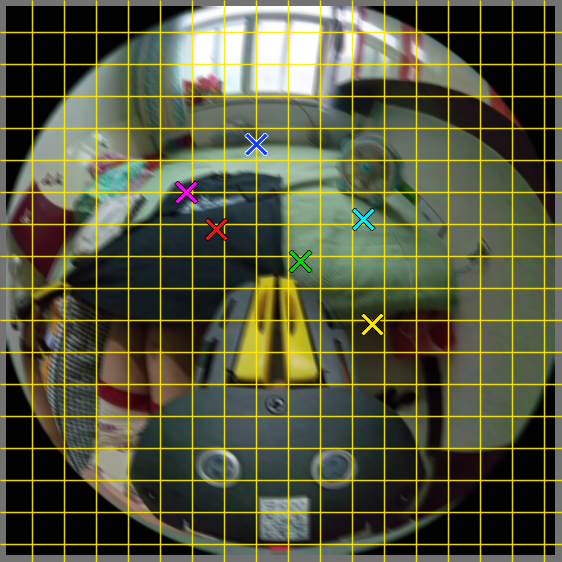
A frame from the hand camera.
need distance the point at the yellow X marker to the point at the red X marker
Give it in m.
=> ~0.896 m
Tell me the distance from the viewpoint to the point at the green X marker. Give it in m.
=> ~0.395 m
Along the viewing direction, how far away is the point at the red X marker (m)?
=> ~0.427 m
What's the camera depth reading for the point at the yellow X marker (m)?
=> ~0.804 m
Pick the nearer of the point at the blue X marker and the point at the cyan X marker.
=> the point at the cyan X marker
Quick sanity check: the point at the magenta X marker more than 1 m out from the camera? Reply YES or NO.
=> NO
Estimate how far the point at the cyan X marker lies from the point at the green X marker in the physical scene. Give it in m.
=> ~0.333 m
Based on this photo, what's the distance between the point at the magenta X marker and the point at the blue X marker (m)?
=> ~0.998 m
